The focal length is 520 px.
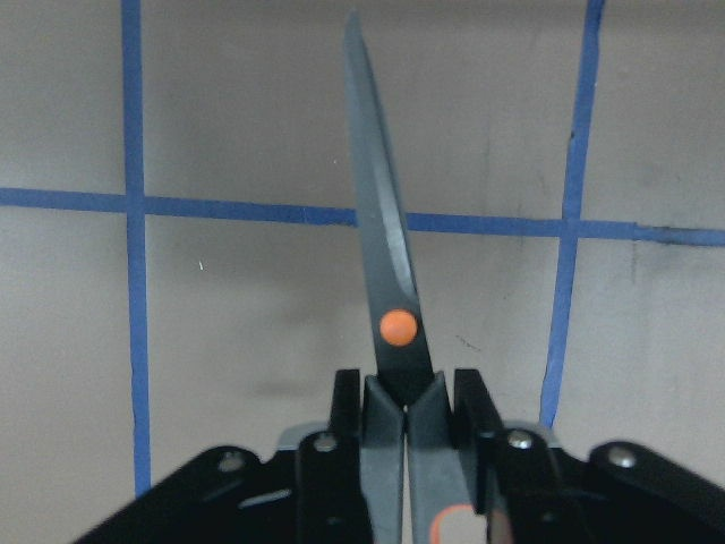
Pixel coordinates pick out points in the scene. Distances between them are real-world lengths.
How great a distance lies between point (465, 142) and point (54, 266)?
0.801 feet

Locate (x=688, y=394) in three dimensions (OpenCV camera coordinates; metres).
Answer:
(0.192, 0.074, 0.313)

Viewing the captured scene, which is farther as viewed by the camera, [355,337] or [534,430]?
[355,337]

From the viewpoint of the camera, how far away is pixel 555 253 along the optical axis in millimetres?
301

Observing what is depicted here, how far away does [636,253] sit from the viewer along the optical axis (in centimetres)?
30.1

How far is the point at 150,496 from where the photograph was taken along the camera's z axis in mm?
93

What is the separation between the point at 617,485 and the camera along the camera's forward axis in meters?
0.100

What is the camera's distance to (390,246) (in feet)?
0.466

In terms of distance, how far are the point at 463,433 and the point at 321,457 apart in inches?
1.70

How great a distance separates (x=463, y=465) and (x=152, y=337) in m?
0.230

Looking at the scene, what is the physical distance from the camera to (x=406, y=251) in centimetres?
14.3

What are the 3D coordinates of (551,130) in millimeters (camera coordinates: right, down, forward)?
(102, -78, 291)

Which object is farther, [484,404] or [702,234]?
[702,234]

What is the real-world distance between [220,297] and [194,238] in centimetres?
3.7

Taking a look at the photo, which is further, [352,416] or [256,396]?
[256,396]

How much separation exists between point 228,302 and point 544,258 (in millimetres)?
184

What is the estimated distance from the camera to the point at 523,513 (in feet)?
0.283

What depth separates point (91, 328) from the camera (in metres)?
0.306

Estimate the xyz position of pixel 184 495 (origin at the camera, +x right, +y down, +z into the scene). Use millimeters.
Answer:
(-33, 40, 93)

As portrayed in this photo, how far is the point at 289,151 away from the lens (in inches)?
11.53

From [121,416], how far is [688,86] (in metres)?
0.377
